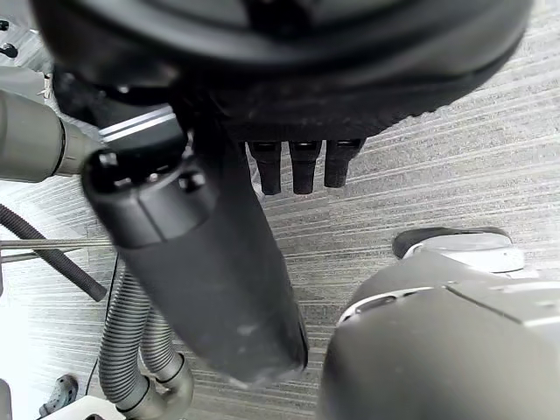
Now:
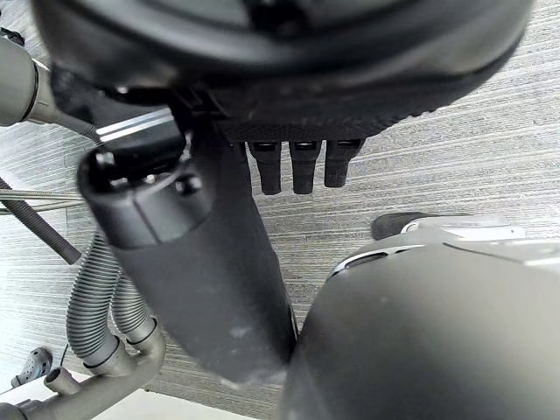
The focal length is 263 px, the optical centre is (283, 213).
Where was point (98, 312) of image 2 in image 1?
[129, 353]
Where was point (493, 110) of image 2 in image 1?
[512, 119]
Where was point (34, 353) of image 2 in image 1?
[60, 380]
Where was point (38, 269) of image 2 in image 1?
[62, 296]
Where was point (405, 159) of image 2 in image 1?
[423, 174]
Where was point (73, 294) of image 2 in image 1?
[105, 334]
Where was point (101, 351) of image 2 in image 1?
[132, 394]
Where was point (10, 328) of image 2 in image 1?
[37, 355]
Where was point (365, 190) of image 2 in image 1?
[383, 206]
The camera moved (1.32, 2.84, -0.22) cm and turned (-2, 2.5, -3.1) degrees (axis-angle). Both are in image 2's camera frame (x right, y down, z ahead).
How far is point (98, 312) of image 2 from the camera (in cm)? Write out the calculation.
In image 1: (129, 353)
Lens distortion: small
Without the rotation = (129, 353) rotated by (2, -2.5, 3.1) degrees = (109, 336)
Disparity in y = 336 - 312 = 24 px
Pixels from centre = 336 - 213 = 123 px
Depth = (focal length * move down - pixels from centre * move ahead) / disparity = (263 * 2.84 - 123 * (-0.22)) / 24 = (746.92 - (-27.06)) / 24 = 773.98 / 24 = 32.2 cm
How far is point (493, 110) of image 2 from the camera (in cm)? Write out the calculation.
In image 1: (512, 119)
Lens distortion: small
Without the rotation = (512, 119) rotated by (2, -2.5, 3.1) degrees = (500, 124)
Disparity in y = 124 - 110 = 14 px
Pixels from centre = 124 - 213 = -89 px
Depth = (focal length * move down - pixels from centre * move ahead) / disparity = (263 * 2.84 - (-89) * (-0.22)) / 14 = (746.92 - 19.58) / 14 = 727.34 / 14 = 52.0 cm
